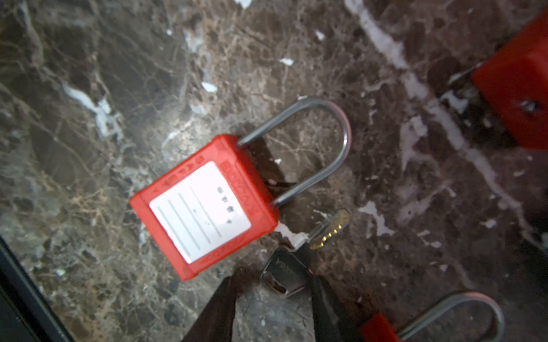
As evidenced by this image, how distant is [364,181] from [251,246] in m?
0.061

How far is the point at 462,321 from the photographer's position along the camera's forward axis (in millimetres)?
96

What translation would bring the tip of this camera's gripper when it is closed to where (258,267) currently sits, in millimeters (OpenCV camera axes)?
(-5, -7, 3)

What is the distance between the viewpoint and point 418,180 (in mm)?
86

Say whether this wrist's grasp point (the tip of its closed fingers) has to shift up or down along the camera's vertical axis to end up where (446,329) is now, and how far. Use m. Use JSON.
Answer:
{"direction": "down", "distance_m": 0.022}

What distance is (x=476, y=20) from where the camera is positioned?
75 mm

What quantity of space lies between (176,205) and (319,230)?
0.210 feet

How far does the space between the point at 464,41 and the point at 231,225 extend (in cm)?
11.5

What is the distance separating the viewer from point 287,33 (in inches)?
3.12

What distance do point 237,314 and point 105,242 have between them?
0.077 metres

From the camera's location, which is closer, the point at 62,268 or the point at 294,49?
the point at 294,49

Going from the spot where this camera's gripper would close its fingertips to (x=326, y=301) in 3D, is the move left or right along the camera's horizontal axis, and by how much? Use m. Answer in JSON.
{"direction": "right", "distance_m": 0.022}

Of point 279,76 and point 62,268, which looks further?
point 62,268

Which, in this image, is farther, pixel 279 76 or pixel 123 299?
pixel 123 299

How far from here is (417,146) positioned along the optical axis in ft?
0.274

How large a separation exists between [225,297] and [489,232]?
0.396 ft

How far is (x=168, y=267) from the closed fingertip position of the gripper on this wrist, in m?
0.053

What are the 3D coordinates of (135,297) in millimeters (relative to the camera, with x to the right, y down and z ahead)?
(-74, 62, 104)

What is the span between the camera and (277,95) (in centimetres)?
8.4

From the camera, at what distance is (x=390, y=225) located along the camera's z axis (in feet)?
0.295

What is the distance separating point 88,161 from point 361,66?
0.132 metres

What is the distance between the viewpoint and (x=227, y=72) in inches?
3.27

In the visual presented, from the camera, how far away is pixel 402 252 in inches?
3.61

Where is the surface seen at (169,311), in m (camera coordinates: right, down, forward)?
(-0.056, 0.069, 0.105)

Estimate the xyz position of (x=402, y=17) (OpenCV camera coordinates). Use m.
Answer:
(0.052, -0.058, 0.076)
